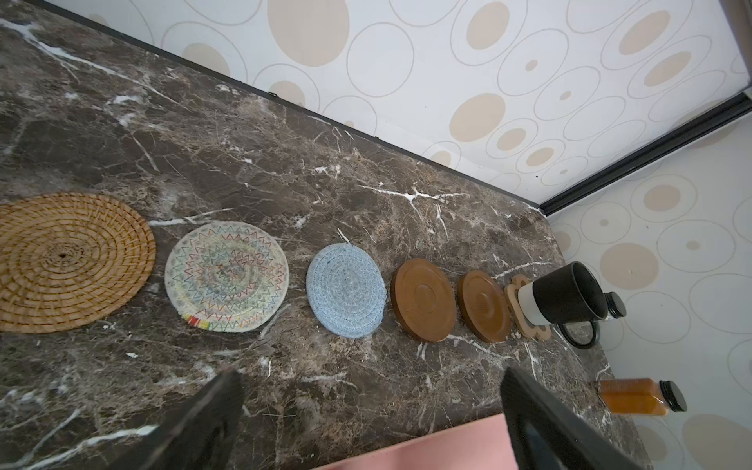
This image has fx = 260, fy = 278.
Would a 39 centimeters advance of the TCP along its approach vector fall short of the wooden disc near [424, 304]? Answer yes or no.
No.
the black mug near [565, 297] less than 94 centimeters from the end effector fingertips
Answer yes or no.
Yes.
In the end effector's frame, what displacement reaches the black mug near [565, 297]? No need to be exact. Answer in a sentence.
The fingertips will meet the black mug near [565, 297] after a gripper-frame move of 31 centimeters to the right, 18 centimeters down and 26 centimeters forward.
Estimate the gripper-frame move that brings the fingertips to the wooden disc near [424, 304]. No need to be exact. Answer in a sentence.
Go 7 centimeters to the right, 15 centimeters down and 22 centimeters forward.
